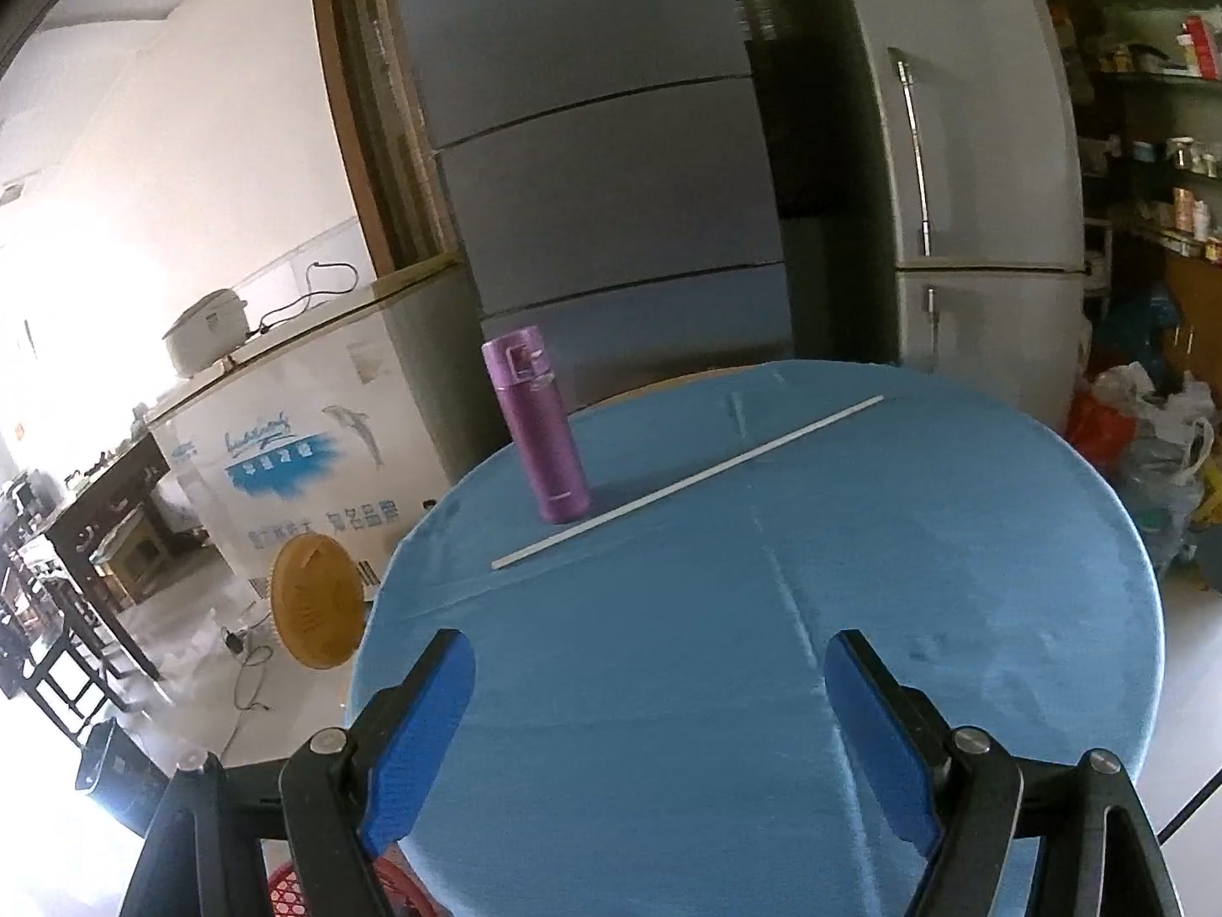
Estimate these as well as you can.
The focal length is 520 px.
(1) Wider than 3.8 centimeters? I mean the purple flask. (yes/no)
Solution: yes
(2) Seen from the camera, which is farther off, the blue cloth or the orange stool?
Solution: orange stool
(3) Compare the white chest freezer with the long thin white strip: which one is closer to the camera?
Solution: long thin white strip
